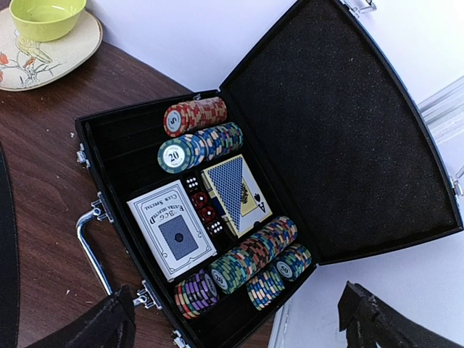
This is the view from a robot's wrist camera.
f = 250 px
Operator: How far apart are the fingertips and the black case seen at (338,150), in centimeters?
Robot: My estimate: 22.3 cm.
